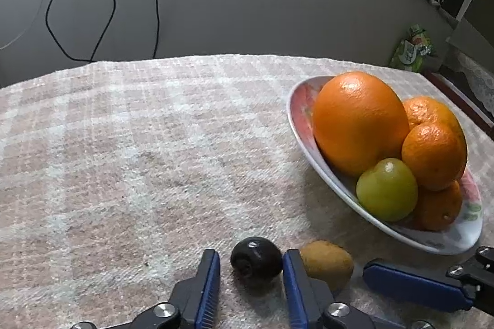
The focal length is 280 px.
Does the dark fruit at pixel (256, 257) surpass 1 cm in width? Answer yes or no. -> yes
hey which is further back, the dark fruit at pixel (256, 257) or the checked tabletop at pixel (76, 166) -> the checked tabletop
